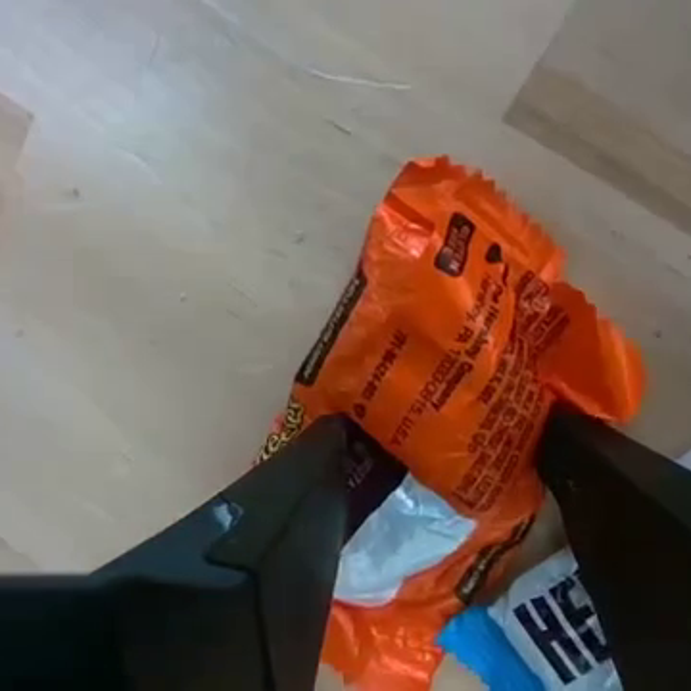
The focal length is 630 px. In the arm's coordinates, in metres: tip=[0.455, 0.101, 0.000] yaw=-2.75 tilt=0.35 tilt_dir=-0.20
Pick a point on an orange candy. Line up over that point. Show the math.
Orange candy: at (450, 392)
Where the gripper would land: (467, 448)
Gap right in the image: about -0.001 m
Gap up in the image: about 0.013 m
Image right, in the arm's axes = (cos(yaw), sin(yaw)) = (cos(-2.75), sin(-2.75)) = (-0.924, -0.382)
Image up, in the arm's axes = (-sin(yaw), cos(yaw)) = (0.382, -0.924)
Move = gap right * image right + gap up * image up = -0.001 * (-0.924, -0.382) + 0.013 * (0.382, -0.924) = (0.006, -0.012) m
Target = tip + move = (0.455, 0.101) + (0.006, -0.012) = (0.461, 0.089) m
Distance to move = sqrt(0.006^2 + (-0.012)^2) = 0.013 m
Lined up before the move (within 0.02 m)? 0.013 < 0.02, so yes
